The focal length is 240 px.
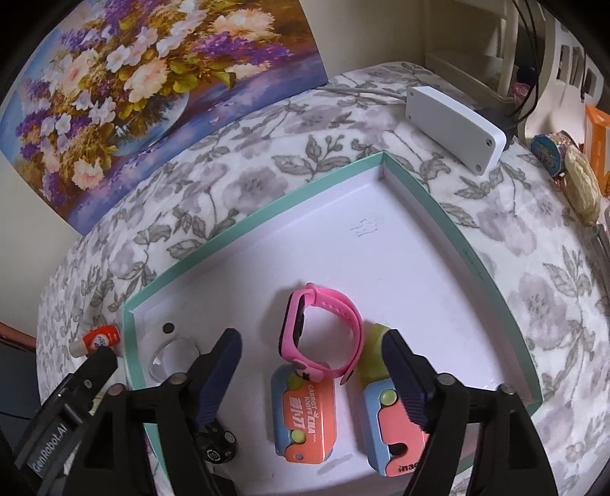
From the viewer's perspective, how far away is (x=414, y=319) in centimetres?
14.8

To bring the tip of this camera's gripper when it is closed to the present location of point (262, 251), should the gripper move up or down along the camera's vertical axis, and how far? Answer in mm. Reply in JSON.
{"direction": "up", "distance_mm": 51}

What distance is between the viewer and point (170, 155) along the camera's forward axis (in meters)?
0.305

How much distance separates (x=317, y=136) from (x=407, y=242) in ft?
0.525

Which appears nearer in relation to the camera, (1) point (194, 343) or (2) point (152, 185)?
(1) point (194, 343)

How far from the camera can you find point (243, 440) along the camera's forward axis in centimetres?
14.3

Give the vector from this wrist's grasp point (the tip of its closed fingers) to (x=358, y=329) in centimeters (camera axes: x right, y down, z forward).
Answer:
(2.9, 0.0, 0.6)

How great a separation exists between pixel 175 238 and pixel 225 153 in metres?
0.129

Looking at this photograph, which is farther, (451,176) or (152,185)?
(152,185)

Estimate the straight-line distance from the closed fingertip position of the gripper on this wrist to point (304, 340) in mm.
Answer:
36

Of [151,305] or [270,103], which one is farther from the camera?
[270,103]

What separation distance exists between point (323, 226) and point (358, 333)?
0.307ft

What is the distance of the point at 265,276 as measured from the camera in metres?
0.187

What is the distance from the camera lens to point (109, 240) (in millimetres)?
290

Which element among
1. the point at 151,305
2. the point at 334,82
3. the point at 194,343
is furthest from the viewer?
the point at 334,82

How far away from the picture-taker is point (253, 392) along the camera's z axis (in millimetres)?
156

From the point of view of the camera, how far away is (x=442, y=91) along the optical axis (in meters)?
0.231

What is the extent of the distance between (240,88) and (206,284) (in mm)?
283

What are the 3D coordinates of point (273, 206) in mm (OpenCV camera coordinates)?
(-28, -48, 177)

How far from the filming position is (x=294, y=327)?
137mm

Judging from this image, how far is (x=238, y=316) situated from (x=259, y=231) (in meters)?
0.072

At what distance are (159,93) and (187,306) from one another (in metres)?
0.309

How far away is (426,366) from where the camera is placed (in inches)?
2.99

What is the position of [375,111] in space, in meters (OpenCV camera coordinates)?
(0.082, -0.194, 0.234)

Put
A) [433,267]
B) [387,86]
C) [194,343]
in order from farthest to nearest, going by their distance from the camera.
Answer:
[387,86] → [194,343] → [433,267]

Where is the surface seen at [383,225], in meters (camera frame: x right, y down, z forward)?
(0.059, -0.034, 0.178)

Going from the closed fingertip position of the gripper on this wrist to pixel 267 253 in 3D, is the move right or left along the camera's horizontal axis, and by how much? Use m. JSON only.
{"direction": "left", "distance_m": 0.036}
